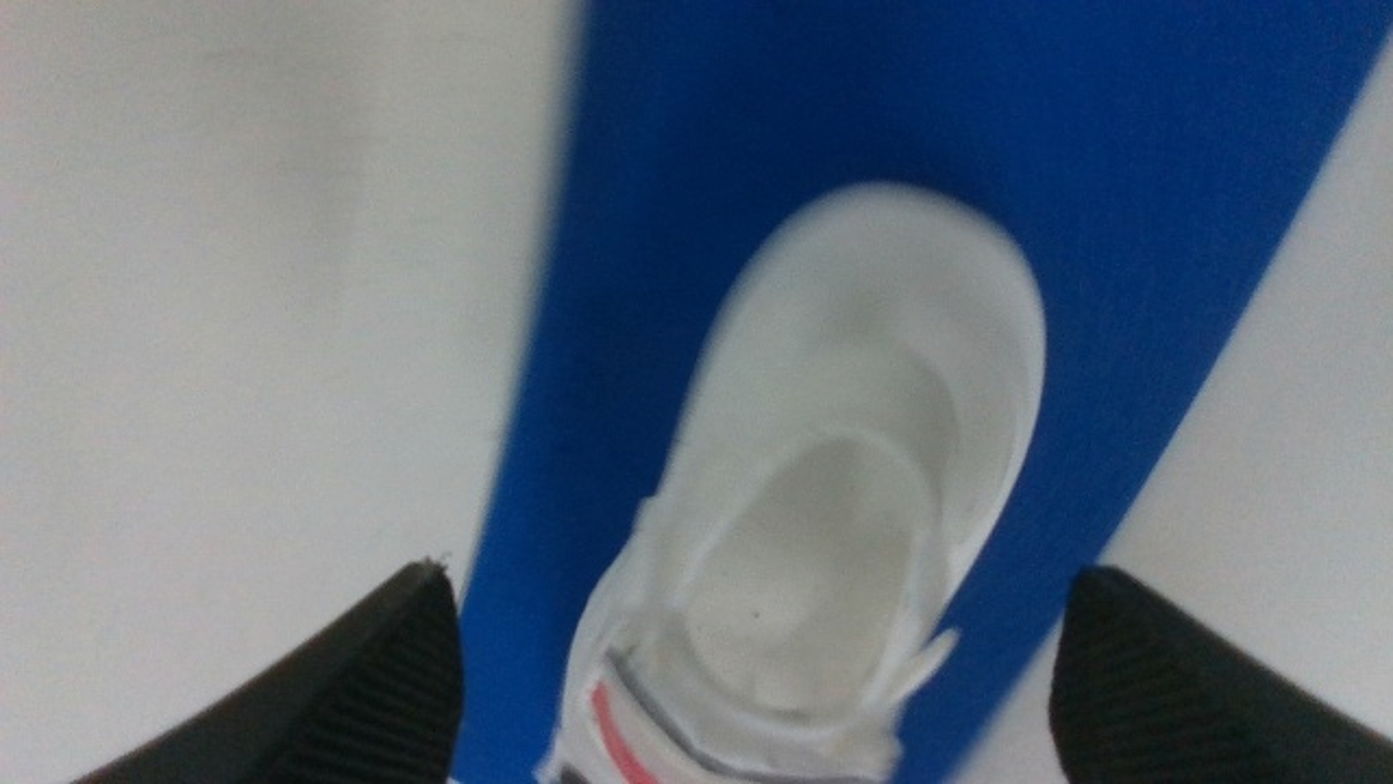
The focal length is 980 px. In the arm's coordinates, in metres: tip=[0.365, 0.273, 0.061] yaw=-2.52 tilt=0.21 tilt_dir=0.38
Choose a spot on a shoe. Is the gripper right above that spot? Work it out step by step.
Shoe: pixel (839, 491)
Going straight down, the gripper lands at: (791, 501)
Offset right in the image ≈ 0.008 m
Offset up in the image ≈ 0.002 m
Image right, in the arm's axes = (cos(yaw), sin(yaw)) = (cos(-2.52), sin(-2.52)) = (-0.813, -0.582)
Image up, in the arm's axes = (-sin(yaw), cos(yaw)) = (0.582, -0.813)
Move = offset right · image right + offset up · image up = 0.008 · (-0.813, -0.582) + 0.002 · (0.582, -0.813) = (-0.005, -0.006) m
Goal = tip + move = (0.365, 0.273) + (-0.005, -0.006) = (0.360, 0.267) m
Distance to move = √((-0.005)² + (-0.006)²) = 0.008 m
Lined up (within 0.02 m)? 0.008 < 0.02, so yes
